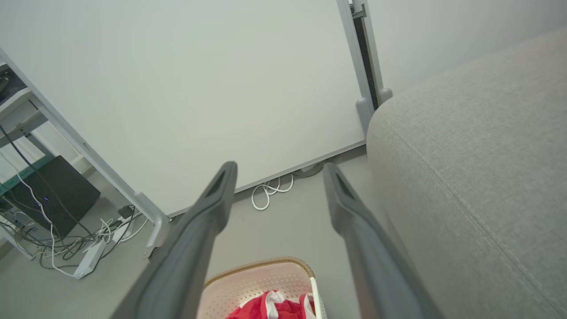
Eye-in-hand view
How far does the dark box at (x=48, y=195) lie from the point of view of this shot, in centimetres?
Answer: approx. 147.2 cm
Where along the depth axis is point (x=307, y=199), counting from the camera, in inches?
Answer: approx. 31.4 in
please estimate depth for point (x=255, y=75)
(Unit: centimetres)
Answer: approx. 66.3 cm
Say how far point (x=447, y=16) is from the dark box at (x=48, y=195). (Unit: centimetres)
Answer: approx. 242.3 cm
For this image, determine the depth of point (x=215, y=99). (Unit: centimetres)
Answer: approx. 69.8 cm
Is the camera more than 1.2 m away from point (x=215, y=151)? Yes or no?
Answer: no
